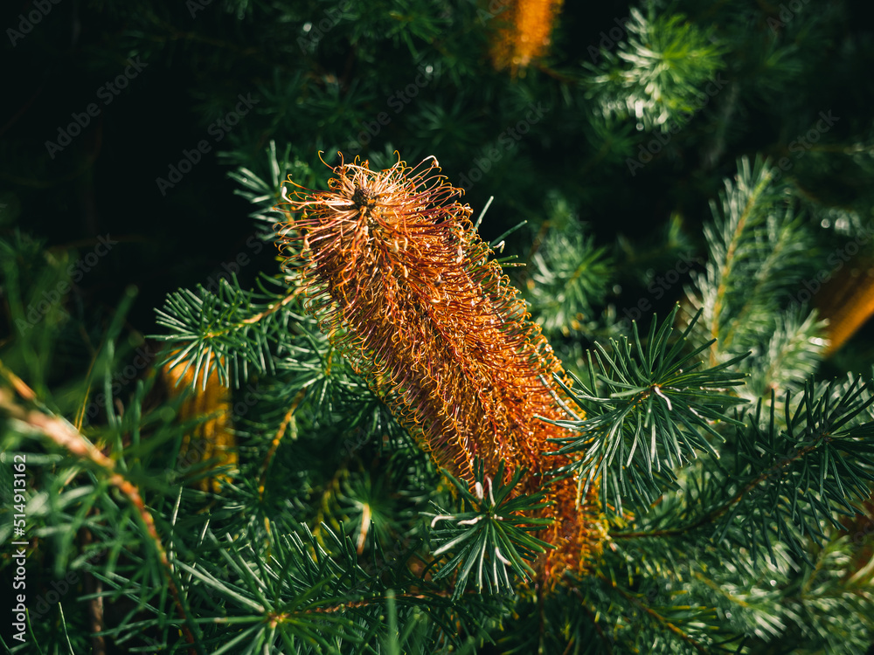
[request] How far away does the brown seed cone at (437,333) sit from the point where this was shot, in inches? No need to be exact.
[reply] Around 7 in
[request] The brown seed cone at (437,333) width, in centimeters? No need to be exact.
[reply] Around 5 cm
